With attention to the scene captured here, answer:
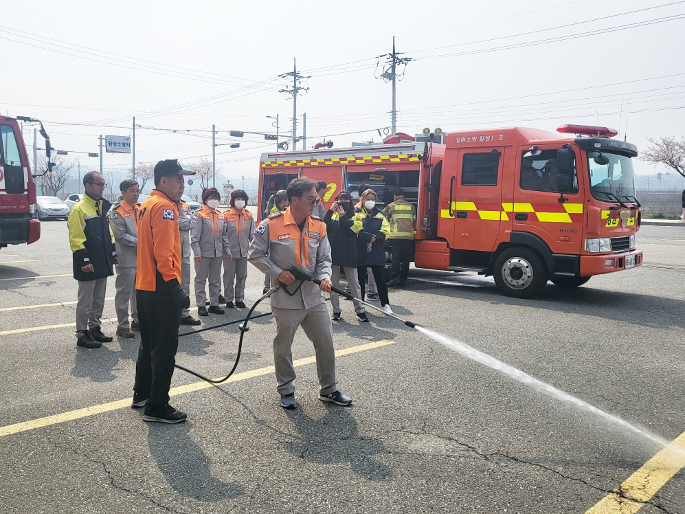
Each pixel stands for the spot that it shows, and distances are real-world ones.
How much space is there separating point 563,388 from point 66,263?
11.6 metres

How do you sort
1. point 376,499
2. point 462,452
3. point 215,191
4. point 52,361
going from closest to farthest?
point 376,499 → point 462,452 → point 52,361 → point 215,191

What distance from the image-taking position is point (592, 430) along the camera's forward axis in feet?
13.2

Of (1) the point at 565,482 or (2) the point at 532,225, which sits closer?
(1) the point at 565,482

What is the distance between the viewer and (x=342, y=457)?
11.7 ft

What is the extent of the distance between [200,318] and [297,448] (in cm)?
429

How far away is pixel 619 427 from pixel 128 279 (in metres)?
5.18

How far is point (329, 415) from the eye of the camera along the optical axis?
4.27 metres

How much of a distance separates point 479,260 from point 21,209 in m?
9.42

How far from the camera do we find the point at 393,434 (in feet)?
12.8

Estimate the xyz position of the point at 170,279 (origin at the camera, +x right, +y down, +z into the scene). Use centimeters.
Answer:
(-123, 16, 404)

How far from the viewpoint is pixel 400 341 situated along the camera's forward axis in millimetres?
6472

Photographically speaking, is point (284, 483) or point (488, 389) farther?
point (488, 389)

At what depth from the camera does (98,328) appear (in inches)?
252

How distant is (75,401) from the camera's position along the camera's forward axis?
4.51 meters

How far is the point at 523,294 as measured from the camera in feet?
30.2

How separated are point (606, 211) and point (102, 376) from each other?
7.28 m

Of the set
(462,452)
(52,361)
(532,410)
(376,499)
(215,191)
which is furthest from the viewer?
(215,191)

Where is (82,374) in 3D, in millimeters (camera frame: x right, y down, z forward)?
(-2394, 1077, 5212)

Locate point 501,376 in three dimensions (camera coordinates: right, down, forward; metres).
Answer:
(1.46, 1.10, 5.21)

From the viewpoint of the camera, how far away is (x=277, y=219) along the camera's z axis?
4.43m

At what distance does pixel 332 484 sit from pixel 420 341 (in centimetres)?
338

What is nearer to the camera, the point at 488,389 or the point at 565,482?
the point at 565,482
